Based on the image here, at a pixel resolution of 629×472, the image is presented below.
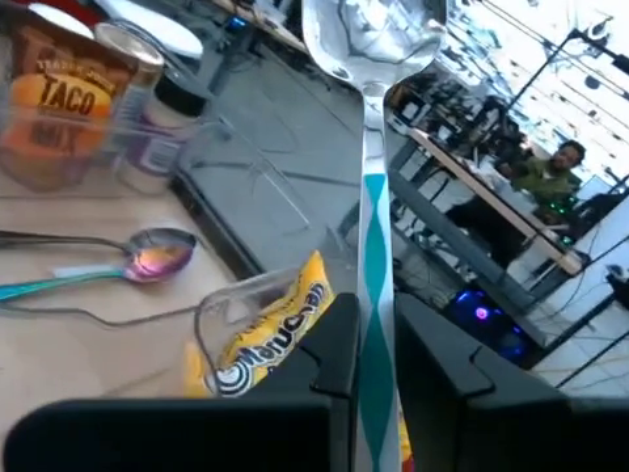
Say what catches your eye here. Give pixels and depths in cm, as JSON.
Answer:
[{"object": "yellow snack packet", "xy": [267, 337], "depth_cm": 22.7}, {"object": "taco mix can", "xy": [60, 97], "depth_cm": 31.5}, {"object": "teal handle", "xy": [372, 197], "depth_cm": 11.4}]

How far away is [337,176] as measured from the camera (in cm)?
365.6

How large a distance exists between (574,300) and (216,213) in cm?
279.9

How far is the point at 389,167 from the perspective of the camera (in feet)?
8.857

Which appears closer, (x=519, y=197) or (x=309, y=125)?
(x=519, y=197)

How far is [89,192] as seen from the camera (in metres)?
0.374

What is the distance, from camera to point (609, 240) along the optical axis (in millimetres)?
2649

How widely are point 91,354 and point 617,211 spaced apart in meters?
3.264

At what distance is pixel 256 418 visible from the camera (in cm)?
3.4

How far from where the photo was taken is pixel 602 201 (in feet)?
9.084

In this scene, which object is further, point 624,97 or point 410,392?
point 624,97

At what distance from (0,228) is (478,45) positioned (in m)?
4.340

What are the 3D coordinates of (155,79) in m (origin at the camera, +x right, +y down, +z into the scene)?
(-0.139, -0.137, 0.375)

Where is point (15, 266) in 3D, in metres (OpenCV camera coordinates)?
(-0.197, 0.020, 0.284)

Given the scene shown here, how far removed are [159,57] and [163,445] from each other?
41.7 centimetres

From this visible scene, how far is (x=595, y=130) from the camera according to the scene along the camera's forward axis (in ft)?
10.000

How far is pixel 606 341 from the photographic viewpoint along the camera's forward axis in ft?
8.024

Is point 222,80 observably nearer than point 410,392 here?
No
